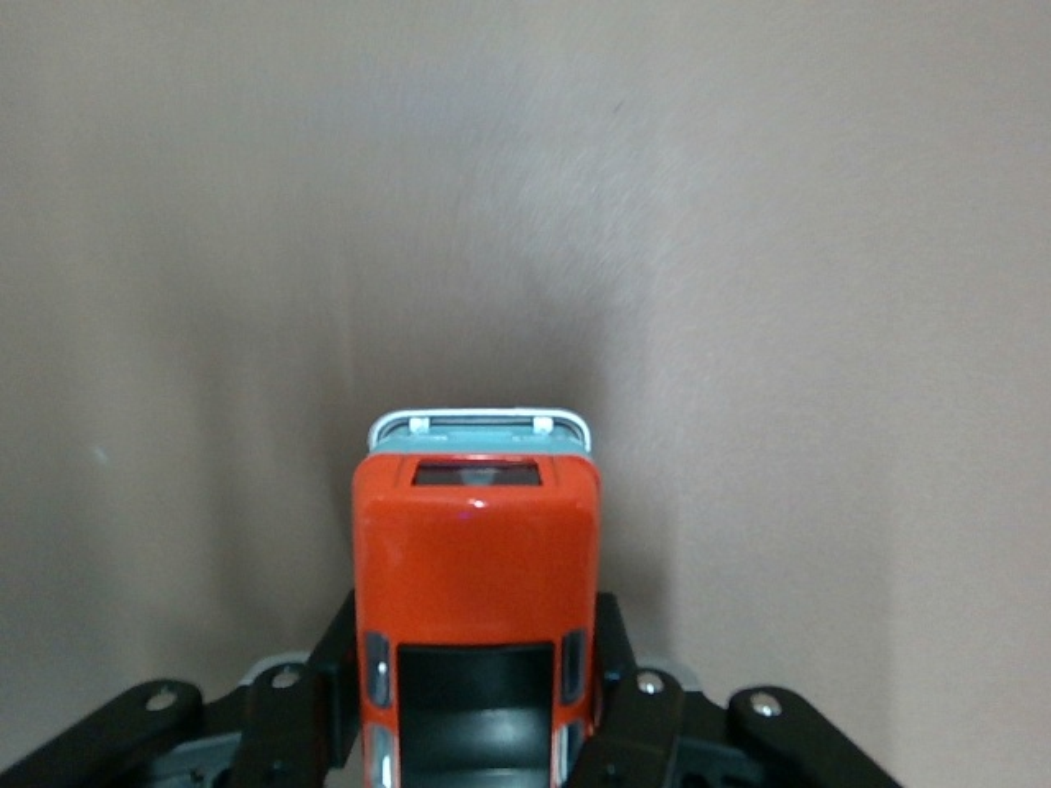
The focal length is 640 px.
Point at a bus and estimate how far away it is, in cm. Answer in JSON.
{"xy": [477, 499], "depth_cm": 10.9}
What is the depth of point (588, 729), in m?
0.121
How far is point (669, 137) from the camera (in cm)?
15.9
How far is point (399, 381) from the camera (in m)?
0.164
